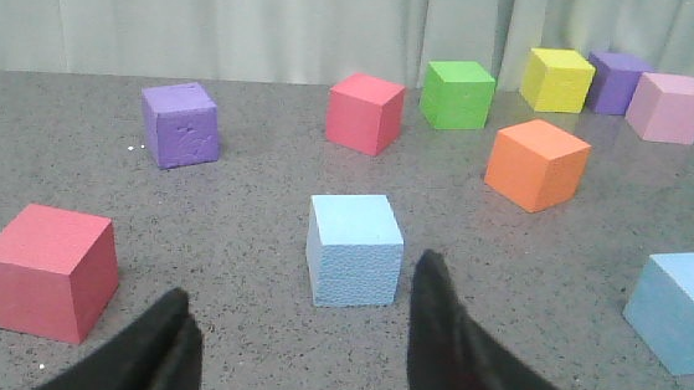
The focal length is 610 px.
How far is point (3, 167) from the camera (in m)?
0.56
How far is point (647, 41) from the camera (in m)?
0.79
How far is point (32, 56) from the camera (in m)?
0.73
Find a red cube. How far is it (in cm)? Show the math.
Location: (50, 267)
Edges: (36, 334), (60, 209)
Size in pixels = √((60 − 36)² + (334 − 209)²) = 127 px
Physical size ≈ 8.3 cm
Depth = focal length × physical size / size in pixels = 610 × 8.3 / 127 = 39.9 cm
